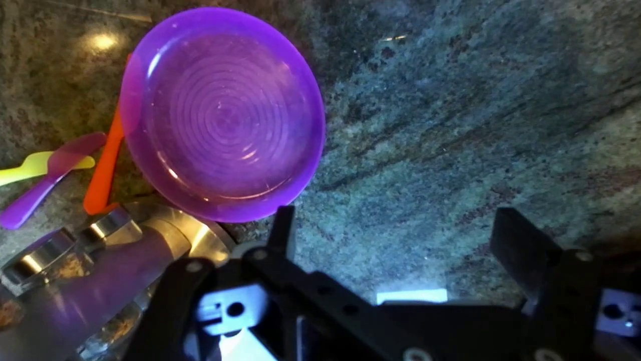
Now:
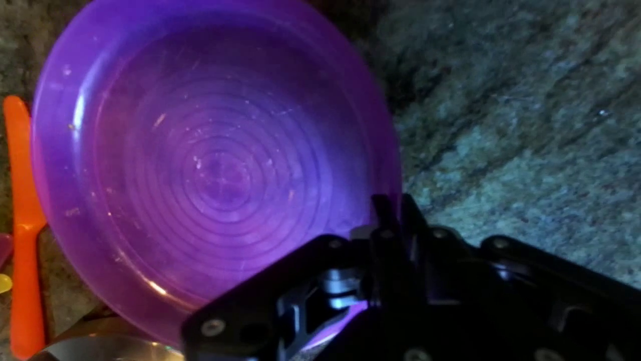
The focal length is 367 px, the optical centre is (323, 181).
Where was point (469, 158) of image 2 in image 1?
[380, 155]
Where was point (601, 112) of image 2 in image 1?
[443, 148]
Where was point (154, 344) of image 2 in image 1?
[188, 216]
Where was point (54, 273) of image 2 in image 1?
[126, 163]
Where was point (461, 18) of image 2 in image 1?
[391, 86]
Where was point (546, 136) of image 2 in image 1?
[417, 153]
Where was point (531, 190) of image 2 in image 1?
[405, 178]
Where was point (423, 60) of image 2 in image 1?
[369, 101]
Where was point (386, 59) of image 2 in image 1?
[352, 95]
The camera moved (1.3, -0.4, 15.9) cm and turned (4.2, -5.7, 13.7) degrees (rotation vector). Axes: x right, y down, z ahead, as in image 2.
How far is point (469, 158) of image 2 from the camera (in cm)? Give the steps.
Match in image 1: (380, 155)
Lens distortion: small
Corrected for the turn = (380, 155) rotated by (-4.2, 5.7, -13.7) degrees = (413, 164)
Shift in x = 413 - 469 = -56 px
Pixels from centre = 413 - 323 = 90 px
Depth = (focal length · move right - pixels from centre · move ahead) / shift = (367 · 1.3 - 90 · 15.9) / (-56) = (477.1 - 1431) / (-56) = -953.9 / (-56) = 17.0 cm
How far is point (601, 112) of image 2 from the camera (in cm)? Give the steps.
Match in image 1: (443, 148)
Lens distortion: small
Corrected for the turn = (443, 148) rotated by (-4.2, 5.7, -13.7) degrees = (475, 141)
Shift in x = 475 - 601 = -126 px
Pixels from centre = 475 - 323 = 152 px
Depth = (focal length · move right - pixels from centre · move ahead) / shift = (367 · 1.3 - 152 · 15.9) / (-126) = (477.1 - 2416.8) / (-126) = -1939.7 / (-126) = 15.4 cm
